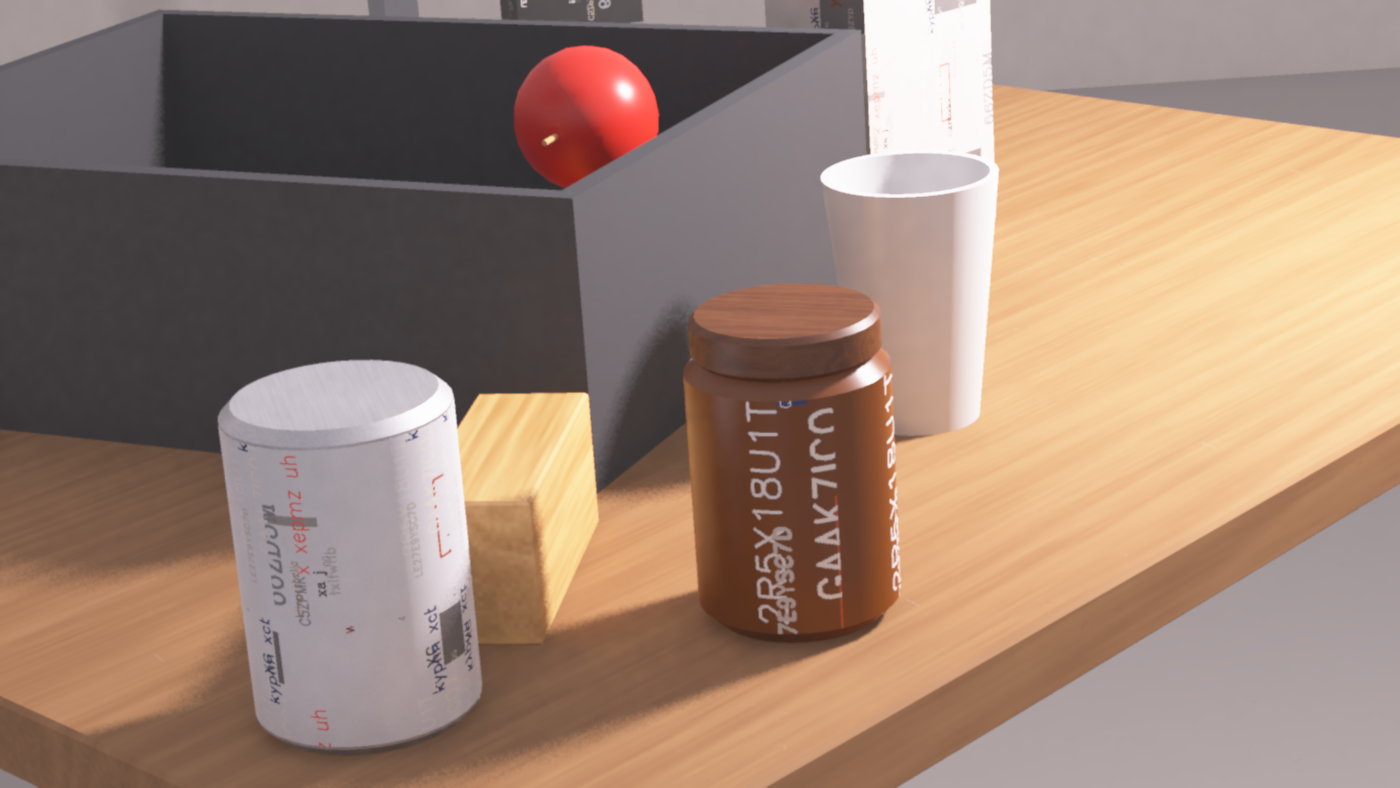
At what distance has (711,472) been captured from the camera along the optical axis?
0.907 meters

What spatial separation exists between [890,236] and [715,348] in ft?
0.634

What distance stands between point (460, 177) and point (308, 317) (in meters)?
0.307

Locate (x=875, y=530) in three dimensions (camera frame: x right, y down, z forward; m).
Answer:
(0.059, 0.046, 0.912)

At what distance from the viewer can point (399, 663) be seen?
0.850 metres

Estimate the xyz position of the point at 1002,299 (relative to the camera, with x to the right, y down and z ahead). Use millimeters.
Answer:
(141, -44, 1265)

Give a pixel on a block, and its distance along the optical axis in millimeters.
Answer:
[525, 508], 913 millimeters

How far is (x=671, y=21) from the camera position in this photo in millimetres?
4656

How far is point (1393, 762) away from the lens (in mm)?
2308

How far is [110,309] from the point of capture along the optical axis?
113.4 cm

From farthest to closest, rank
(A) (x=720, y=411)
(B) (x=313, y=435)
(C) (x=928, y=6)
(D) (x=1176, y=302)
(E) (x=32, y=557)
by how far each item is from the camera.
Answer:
(C) (x=928, y=6) > (D) (x=1176, y=302) > (E) (x=32, y=557) > (A) (x=720, y=411) > (B) (x=313, y=435)

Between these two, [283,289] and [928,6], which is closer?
[283,289]

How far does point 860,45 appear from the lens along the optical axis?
1.279 m

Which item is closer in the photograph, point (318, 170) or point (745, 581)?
point (745, 581)

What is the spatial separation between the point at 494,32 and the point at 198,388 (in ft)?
0.996

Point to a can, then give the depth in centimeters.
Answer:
[352, 555], 83.4 centimeters

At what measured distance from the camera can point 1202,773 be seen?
7.582 feet

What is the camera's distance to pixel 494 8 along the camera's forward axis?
4645mm

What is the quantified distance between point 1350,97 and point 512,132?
338.3 cm
